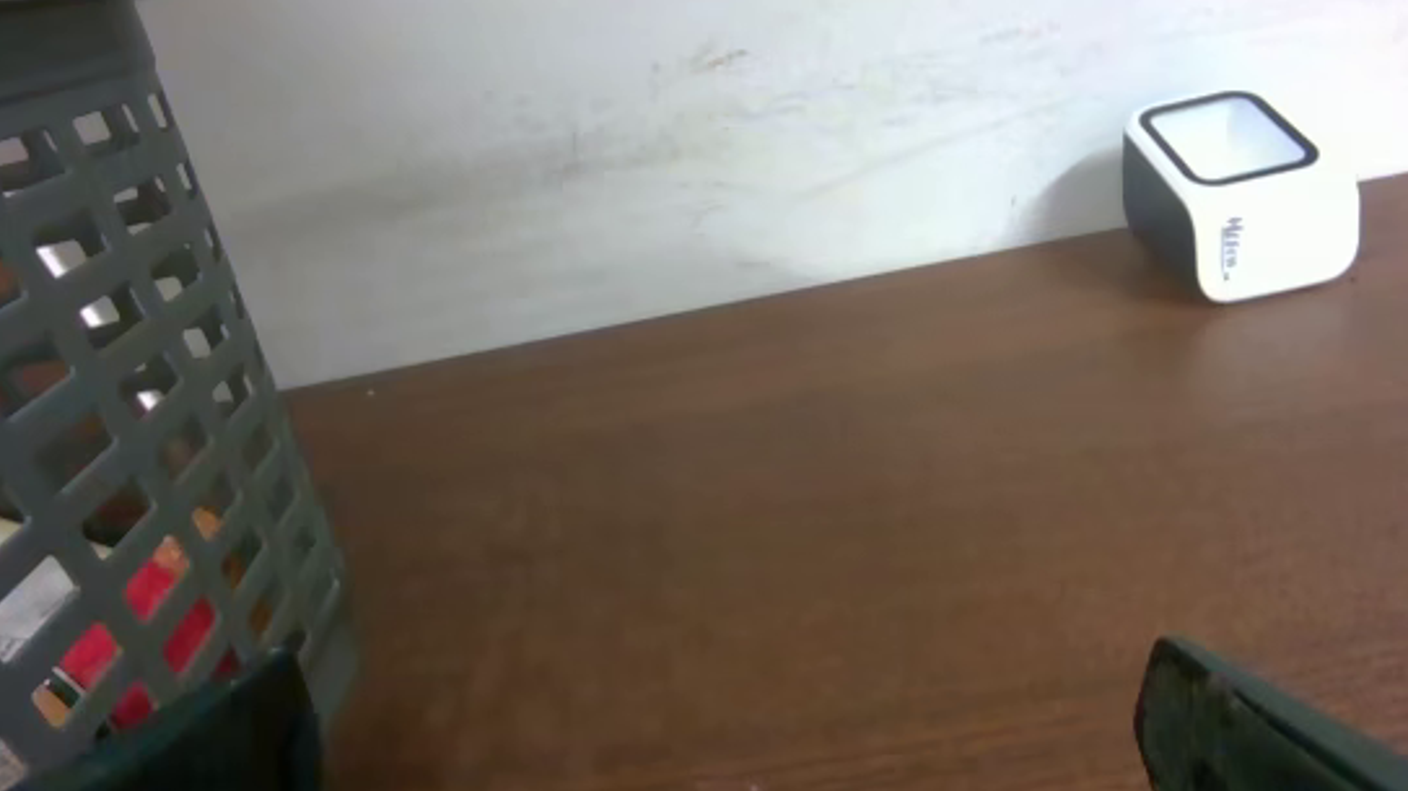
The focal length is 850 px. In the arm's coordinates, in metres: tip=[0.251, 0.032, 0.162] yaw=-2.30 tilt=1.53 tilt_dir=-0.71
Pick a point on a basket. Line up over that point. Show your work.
Basket: at (79, 444)
Going straight down, the gripper lands: below the image
Offset right in the image: about -0.190 m
Offset up in the image: about 0.129 m
Image right, in the arm's axes = (cos(yaw), sin(yaw)) = (cos(-2.30), sin(-2.30)) = (-0.666, -0.746)
Image up, in the arm's axes = (-sin(yaw), cos(yaw)) = (0.746, -0.666)
Move = offset right * image right + offset up * image up = -0.190 * (-0.666, -0.746) + 0.129 * (0.746, -0.666) = (0.223, 0.056) m
New position = tip + move = (0.251, 0.032) + (0.223, 0.056) = (0.474, 0.088) m
Length of the move = sqrt(0.223^2 + 0.056^2) = 0.230 m
Already lined up (within 0.02 m)? 0.230 >= 0.02, so no
